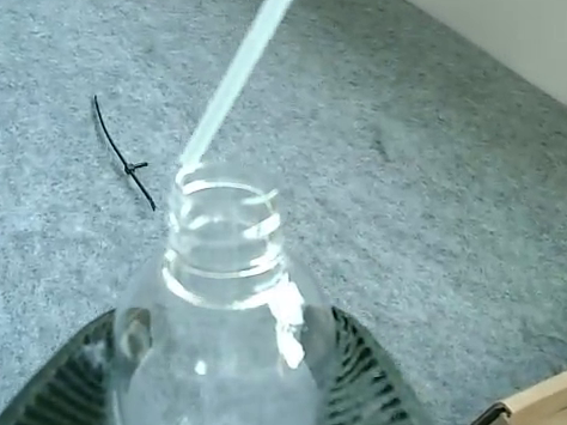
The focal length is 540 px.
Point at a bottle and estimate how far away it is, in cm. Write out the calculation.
Location: (229, 378)
Edge pixels: (115, 331), (334, 331)
Size in the image = 334 - 115 = 219 px
Actual size ≈ 4.5 cm
Depth = focal length · actual size / size in the image = 540 · 4.5 / 219 = 11.1 cm
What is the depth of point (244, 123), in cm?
35.6
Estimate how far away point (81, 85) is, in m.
0.358
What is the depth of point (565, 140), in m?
0.398
